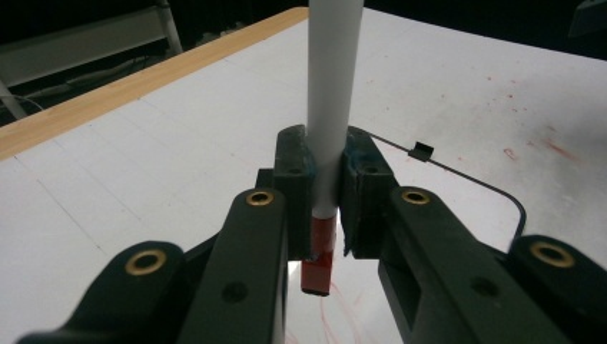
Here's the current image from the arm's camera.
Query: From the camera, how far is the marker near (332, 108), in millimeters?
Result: 87mm
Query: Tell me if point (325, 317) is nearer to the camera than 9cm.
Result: no
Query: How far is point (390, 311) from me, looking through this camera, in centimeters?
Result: 17.4cm
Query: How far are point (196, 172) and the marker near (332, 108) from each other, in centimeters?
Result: 19.8cm
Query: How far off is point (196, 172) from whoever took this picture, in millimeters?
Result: 259mm
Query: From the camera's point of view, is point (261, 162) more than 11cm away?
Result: yes
